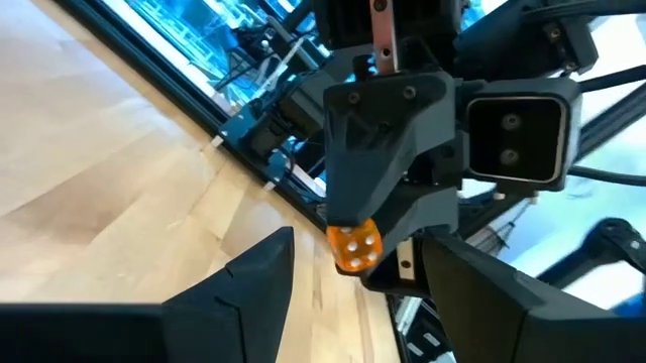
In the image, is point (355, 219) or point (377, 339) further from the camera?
point (377, 339)

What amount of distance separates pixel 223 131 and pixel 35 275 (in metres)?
0.35

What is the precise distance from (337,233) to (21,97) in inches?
13.38

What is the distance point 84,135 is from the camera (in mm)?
315

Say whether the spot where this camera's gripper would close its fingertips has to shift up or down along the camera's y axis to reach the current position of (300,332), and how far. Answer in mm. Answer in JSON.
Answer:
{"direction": "down", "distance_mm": 149}

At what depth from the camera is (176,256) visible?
0.30 metres

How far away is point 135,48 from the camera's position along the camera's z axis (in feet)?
1.60

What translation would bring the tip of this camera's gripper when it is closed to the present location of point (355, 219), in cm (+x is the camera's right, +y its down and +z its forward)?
(0.0, -0.7, 0.3)

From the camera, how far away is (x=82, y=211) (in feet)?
0.86

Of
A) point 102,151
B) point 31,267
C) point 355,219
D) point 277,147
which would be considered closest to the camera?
point 355,219

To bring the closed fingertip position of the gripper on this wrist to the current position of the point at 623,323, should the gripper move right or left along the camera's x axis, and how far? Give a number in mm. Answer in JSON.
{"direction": "right", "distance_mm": 29}

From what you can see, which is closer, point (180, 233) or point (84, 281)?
point (84, 281)

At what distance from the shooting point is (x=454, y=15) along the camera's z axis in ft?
0.51

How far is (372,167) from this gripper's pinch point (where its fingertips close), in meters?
0.03

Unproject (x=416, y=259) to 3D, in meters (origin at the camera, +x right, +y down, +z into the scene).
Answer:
(0.054, 0.044, 0.193)

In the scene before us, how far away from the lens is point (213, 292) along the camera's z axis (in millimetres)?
63

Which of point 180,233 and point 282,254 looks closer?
point 282,254

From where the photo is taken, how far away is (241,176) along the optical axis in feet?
1.68

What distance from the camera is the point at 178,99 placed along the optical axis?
500mm

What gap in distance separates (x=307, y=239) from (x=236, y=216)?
0.15 m

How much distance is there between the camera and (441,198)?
165 mm

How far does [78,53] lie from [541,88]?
19.13 inches

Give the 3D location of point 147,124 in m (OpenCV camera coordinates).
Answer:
(-0.224, -0.076, 0.410)

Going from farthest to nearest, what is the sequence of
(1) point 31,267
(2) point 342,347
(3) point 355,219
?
(2) point 342,347, (1) point 31,267, (3) point 355,219

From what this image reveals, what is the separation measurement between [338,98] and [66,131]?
0.28 metres

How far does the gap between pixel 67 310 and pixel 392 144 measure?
0.12m

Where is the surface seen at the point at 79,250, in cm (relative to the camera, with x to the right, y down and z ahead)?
(-18.1, 4.8, 23.8)
